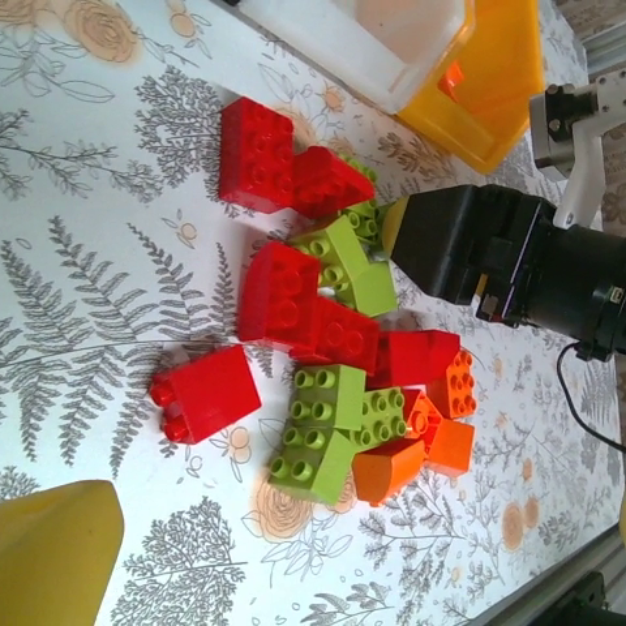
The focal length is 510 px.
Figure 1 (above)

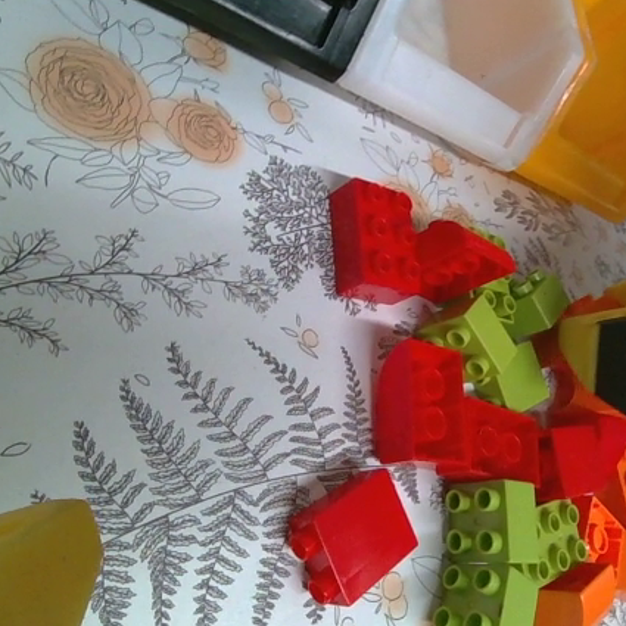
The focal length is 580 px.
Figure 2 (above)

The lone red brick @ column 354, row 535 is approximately 4.0 cm in width.
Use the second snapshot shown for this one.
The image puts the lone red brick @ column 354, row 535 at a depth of 19.5 cm.
